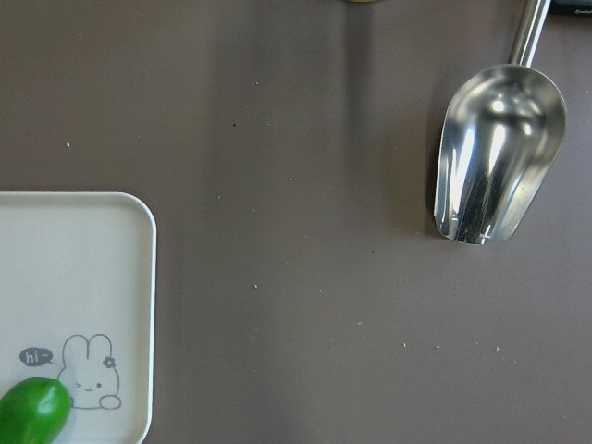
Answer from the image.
Q: If you measured straight from the point at column 228, row 413 to the point at column 450, row 14 with a ruler, what would you get in mm?
A: 409
Q: How far away does the point at column 302, row 127 sit from the point where this was shot in mm?
A: 385
Q: Any idea how far the point at column 451, row 251 is from the point at column 302, row 127 in mm?
A: 173
Q: Estimate the distance that separates the point at column 504, row 163 and the point at column 375, row 55. (Unit: mm)
A: 149
